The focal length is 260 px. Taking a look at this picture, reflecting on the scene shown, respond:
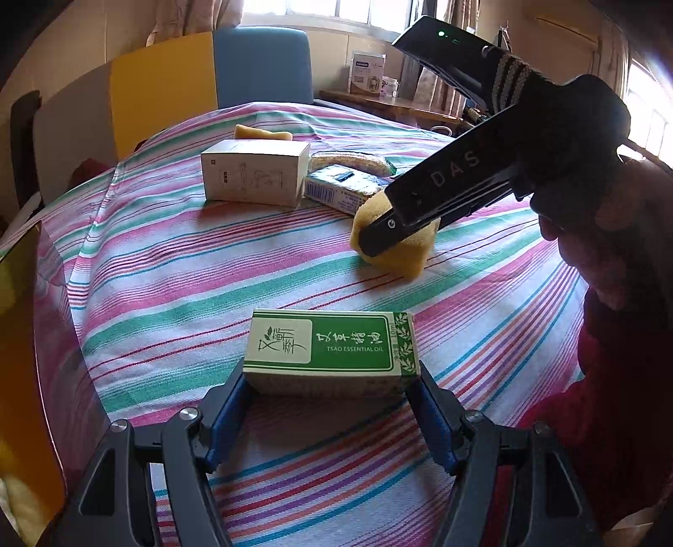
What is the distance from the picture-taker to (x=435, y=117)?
0.851 metres

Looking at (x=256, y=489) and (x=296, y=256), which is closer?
(x=256, y=489)

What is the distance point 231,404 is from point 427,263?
6.48 inches

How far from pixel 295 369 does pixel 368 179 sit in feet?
0.646

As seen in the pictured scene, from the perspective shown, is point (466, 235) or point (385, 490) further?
point (466, 235)

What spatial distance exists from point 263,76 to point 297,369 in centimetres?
99.6

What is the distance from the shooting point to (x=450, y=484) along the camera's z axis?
0.275ft

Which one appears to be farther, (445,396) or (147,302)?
(147,302)

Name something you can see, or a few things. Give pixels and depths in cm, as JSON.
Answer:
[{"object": "green essential-oil box", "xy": [332, 354], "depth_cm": 9.7}]

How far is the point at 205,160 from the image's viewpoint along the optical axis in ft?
0.649

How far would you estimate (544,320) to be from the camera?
0.156 metres

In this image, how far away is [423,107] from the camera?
3.363 ft

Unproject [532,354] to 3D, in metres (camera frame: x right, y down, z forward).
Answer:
(0.139, 0.042, 0.135)

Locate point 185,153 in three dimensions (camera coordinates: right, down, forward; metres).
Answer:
(-0.227, -0.219, 0.314)

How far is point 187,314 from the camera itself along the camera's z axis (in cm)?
13.7

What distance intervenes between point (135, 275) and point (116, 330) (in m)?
0.050

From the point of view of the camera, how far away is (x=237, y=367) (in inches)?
4.07

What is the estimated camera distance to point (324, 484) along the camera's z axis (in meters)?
0.085
